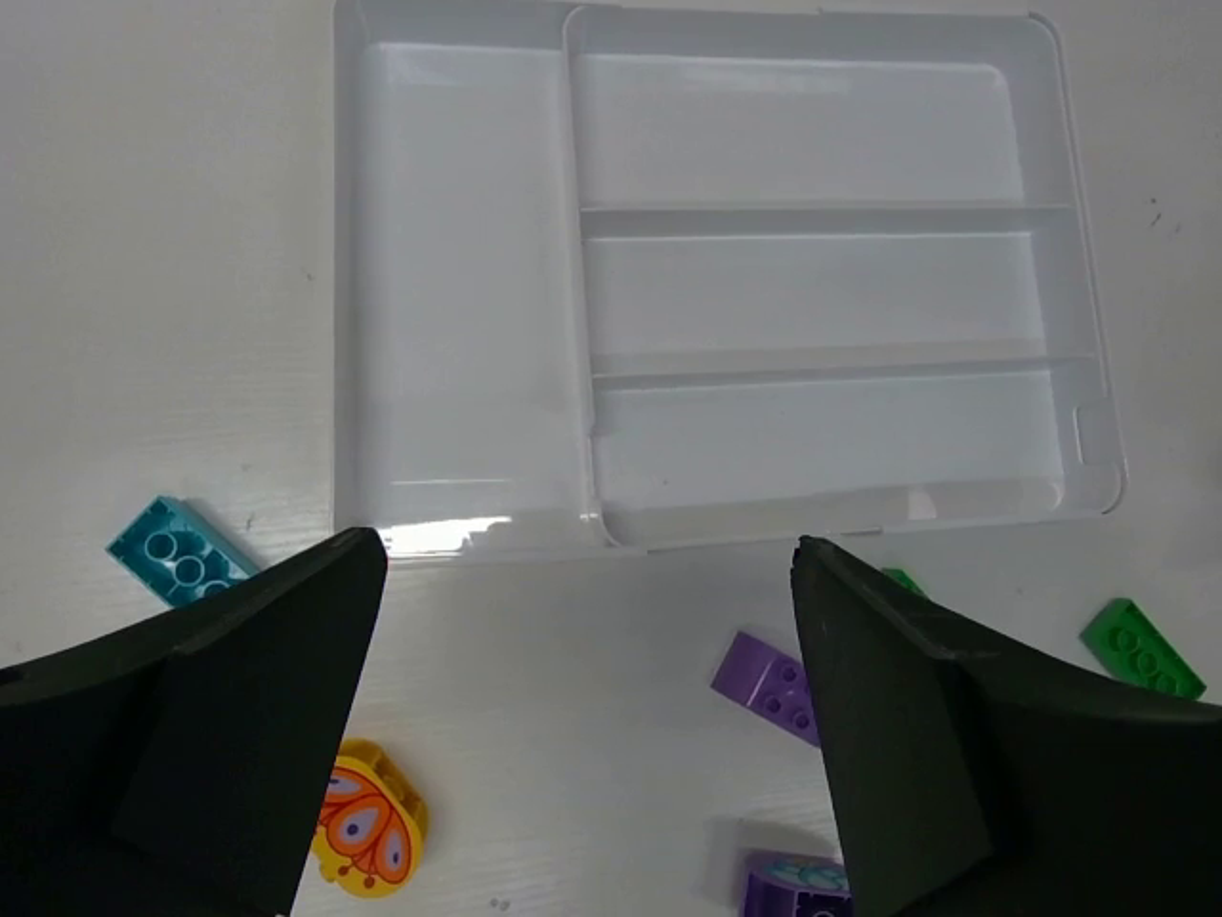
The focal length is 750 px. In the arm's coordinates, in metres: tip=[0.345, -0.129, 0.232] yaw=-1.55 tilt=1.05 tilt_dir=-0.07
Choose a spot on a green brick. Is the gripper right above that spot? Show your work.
Green brick: pixel (1121, 639)
Where the gripper would land: (526, 569)
Offset right in the picture ≈ 0.316 m
Offset up in the picture ≈ -0.035 m
Picture right, in the arm's axes = (cos(yaw), sin(yaw)) = (cos(-1.55), sin(-1.55)) = (0.021, -1.000)
Picture up, in the arm's axes = (-sin(yaw), cos(yaw)) = (1.000, 0.021)
Move = offset right × picture right + offset up × picture up = 0.316 × (0.021, -1.000) + (-0.035) × (1.000, 0.021) = (-0.028, -0.317) m
New position = tip + move = (0.345, -0.129) + (-0.028, -0.317) = (0.317, -0.446) m
Length of the move = √((-0.028)² + (-0.317)²) = 0.318 m
Lined up (within 0.02 m)? 0.318 ≥ 0.02, so no
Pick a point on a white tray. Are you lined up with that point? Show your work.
White tray: pixel (694, 277)
Where the gripper would land: (526, 569)
Offset right in the picture ≈ 0.081 m
Offset up in the picture ≈ 0.148 m
Picture right, in the arm's axes = (cos(yaw), sin(yaw)) = (cos(-1.55), sin(-1.55)) = (0.021, -1.000)
Picture up, in the arm's axes = (-sin(yaw), cos(yaw)) = (1.000, 0.021)
Move = offset right × picture right + offset up × picture up = 0.081 × (0.021, -1.000) + 0.148 × (1.000, 0.021) = (0.150, -0.078) m
New position = tip + move = (0.345, -0.129) + (0.150, -0.078) = (0.495, -0.207) m
Length of the move = √(0.150² + (-0.078)²) = 0.169 m
Lined up (within 0.02 m)? 0.169 ≥ 0.02, so no
